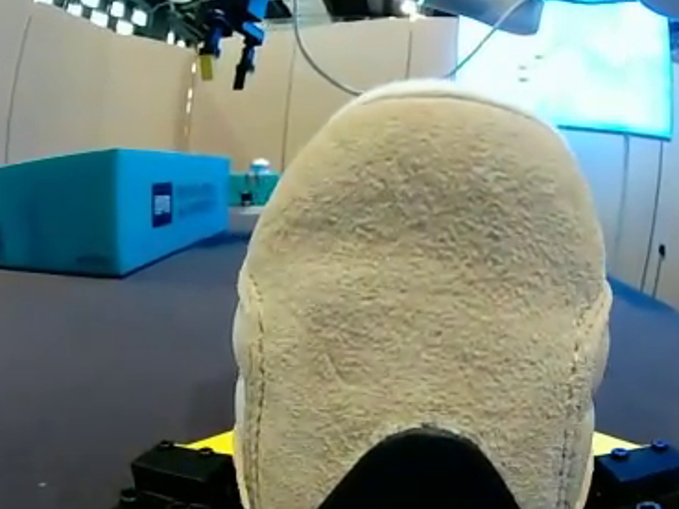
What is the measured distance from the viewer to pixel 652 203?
1803 millimetres

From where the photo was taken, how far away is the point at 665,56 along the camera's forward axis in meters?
1.015

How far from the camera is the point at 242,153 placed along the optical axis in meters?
2.554

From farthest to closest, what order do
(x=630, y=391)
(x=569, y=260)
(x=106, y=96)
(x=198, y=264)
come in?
1. (x=106, y=96)
2. (x=198, y=264)
3. (x=630, y=391)
4. (x=569, y=260)

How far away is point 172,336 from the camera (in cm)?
25.7

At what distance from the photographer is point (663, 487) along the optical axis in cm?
4.7

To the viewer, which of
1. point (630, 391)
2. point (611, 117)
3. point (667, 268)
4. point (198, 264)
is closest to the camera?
point (630, 391)

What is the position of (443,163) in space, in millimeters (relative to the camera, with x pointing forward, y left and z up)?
(51, -14, 13)

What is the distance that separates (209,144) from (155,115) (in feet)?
1.542

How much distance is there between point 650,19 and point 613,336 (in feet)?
5.495

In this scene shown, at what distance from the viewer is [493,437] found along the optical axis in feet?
0.159

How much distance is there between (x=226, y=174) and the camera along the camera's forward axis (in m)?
0.704

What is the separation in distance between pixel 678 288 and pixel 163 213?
2.751 meters

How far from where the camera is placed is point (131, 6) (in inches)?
163.36

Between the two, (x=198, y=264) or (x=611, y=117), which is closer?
(x=198, y=264)

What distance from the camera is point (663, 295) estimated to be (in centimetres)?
185.1

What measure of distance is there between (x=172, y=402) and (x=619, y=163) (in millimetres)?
2330

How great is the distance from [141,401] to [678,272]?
277.0cm

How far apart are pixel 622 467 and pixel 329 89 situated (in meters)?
2.495

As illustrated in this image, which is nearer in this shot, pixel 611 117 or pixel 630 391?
pixel 630 391

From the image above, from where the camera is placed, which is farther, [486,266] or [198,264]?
[198,264]

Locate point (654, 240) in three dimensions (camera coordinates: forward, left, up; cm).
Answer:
(183.3, -191.2, 11.6)

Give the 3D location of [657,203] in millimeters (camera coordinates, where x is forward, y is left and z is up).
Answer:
(1791, -1914, 351)
